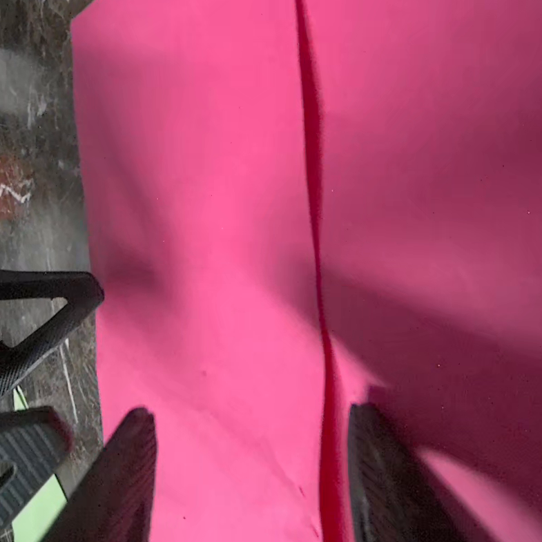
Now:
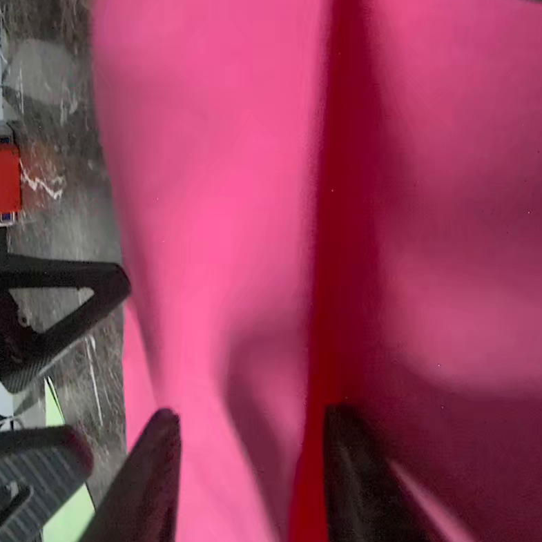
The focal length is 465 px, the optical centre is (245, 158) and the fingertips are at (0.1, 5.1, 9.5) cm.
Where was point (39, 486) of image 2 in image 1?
[22, 464]
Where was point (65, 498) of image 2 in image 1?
[45, 476]
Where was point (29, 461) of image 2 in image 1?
[13, 440]
